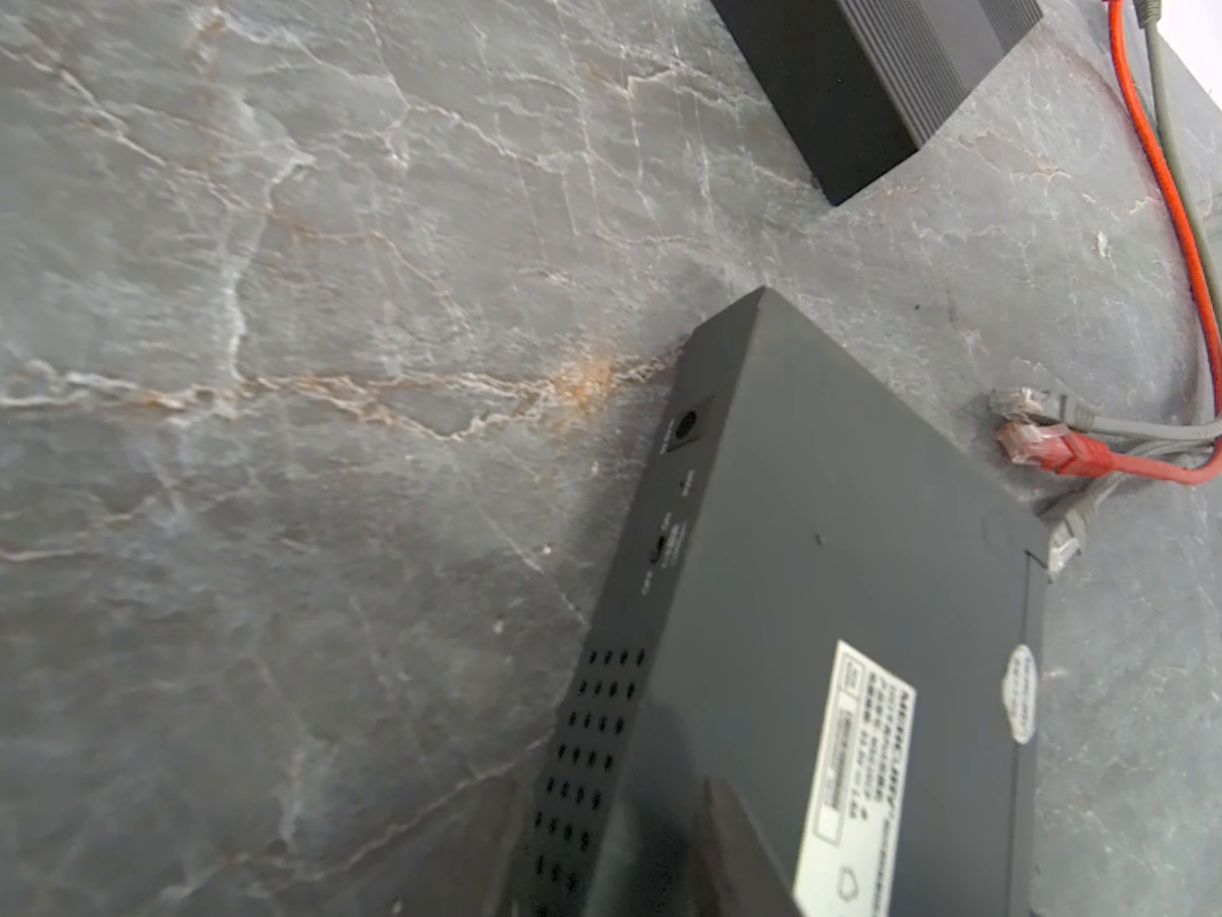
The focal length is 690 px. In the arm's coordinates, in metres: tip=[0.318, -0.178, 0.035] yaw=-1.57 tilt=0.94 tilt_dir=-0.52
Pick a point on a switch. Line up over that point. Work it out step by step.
Switch: pixel (828, 594)
Where the gripper would land: (596, 830)
Gap right in the picture ≈ 0.041 m
Gap up in the picture ≈ 0.031 m
Picture right, in the arm's axes = (cos(yaw), sin(yaw)) = (cos(-1.57), sin(-1.57)) = (0.001, -1.000)
Picture up, in the arm's axes = (-sin(yaw), cos(yaw)) = (1.000, 0.001)
Move = gap right × picture right + gap up × picture up = 0.041 × (0.001, -1.000) + 0.031 × (1.000, 0.001) = (0.031, -0.041) m
New position = tip + move = (0.318, -0.178) + (0.031, -0.041) = (0.349, -0.219) m
Distance to move = √(0.031² + (-0.041)²) = 0.051 m
Lined up to begin with (within 0.02 m)? 0.051 ≥ 0.02, so no
